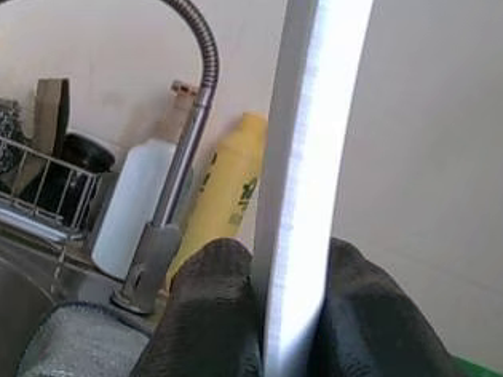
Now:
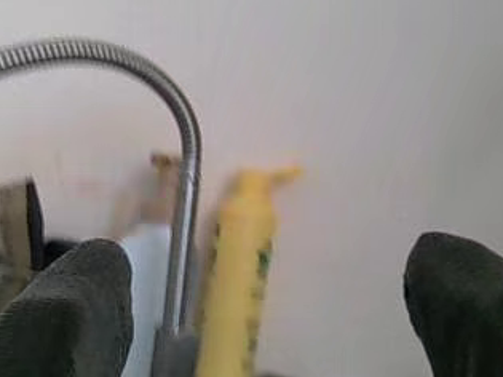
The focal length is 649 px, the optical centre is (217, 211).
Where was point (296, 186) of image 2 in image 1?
hidden
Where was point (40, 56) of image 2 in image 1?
out of view
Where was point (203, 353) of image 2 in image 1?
[179, 257]
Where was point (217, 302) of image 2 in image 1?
[201, 218]
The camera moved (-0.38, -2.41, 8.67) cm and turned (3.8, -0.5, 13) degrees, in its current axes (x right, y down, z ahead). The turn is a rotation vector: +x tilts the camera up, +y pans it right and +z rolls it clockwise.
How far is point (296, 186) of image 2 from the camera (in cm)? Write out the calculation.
In image 1: hidden, so can't triangulate
Estimated depth: about 55.4 cm
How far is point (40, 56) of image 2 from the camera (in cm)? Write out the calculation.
In image 1: out of view, so can't triangulate
Estimated depth: about 41.0 cm
